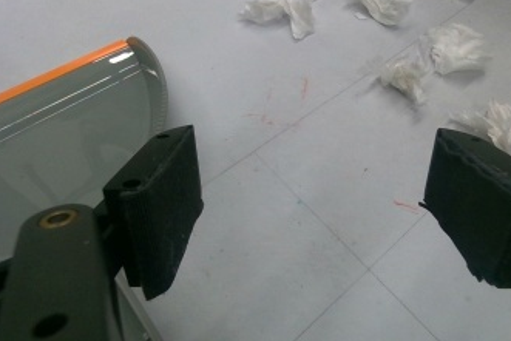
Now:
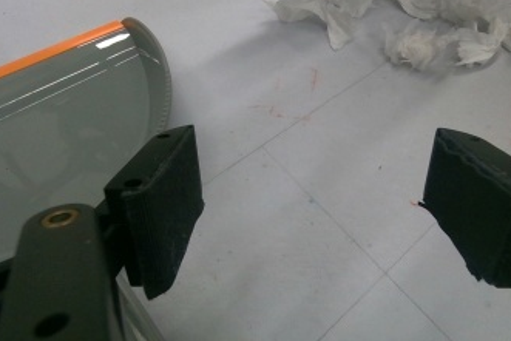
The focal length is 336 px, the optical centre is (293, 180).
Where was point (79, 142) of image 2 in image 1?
[86, 152]
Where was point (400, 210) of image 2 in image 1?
[384, 210]
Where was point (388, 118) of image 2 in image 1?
[374, 122]
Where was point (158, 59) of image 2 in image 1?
[157, 73]
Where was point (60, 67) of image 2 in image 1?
[71, 83]
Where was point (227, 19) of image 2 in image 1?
[224, 34]
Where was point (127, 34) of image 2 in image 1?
[131, 52]
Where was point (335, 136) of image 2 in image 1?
[323, 141]
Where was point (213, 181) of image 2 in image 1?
[208, 185]
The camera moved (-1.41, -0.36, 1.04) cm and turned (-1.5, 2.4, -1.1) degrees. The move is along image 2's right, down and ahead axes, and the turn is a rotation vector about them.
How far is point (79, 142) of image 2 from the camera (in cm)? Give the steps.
Same point in image 1: (86, 152)
Lens distortion: small
Corrected for the turn = (86, 152) rotated by (1.5, -2.4, 1.1) degrees = (66, 138)
Disparity in x = 66 − 79 = -13 px
Pixels from centre = 66 − 293 = -227 px
Depth = (focal length × move right − pixels from centre × move ahead) ÷ disparity = (336 × (-1.41) − (-227) × 1.04) ÷ (-13) = (-473.76 − (-236.08)) ÷ (-13) = -237.68 ÷ (-13) = 18.3 cm
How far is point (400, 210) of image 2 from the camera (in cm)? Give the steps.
Same point in image 1: (384, 210)
Lens distortion: small
Corrected for the turn = (384, 210) rotated by (1.5, -2.4, 1.1) degrees = (368, 202)
Disparity in x = 368 − 400 = -32 px
Pixels from centre = 368 − 293 = 75 px
Depth = (focal length × move right − pixels from centre × move ahead) ÷ disparity = (336 × (-1.41) − 75 × 1.04) ÷ (-32) = (-473.76 − 78) ÷ (-32) = -551.76 ÷ (-32) = 17.2 cm
